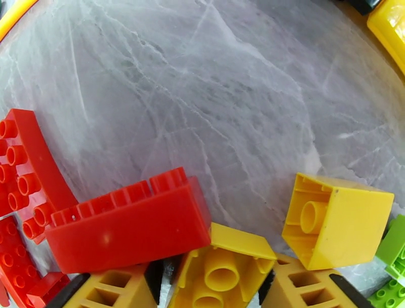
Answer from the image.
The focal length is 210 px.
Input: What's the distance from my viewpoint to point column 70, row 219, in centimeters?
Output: 6.2cm
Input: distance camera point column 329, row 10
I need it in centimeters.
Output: 8.4cm
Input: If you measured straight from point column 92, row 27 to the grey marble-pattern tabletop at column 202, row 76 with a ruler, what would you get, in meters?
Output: 0.068m
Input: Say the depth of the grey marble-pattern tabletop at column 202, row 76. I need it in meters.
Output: 0.087m
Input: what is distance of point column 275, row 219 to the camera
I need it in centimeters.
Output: 9.2cm
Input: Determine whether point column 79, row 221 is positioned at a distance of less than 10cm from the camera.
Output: Yes
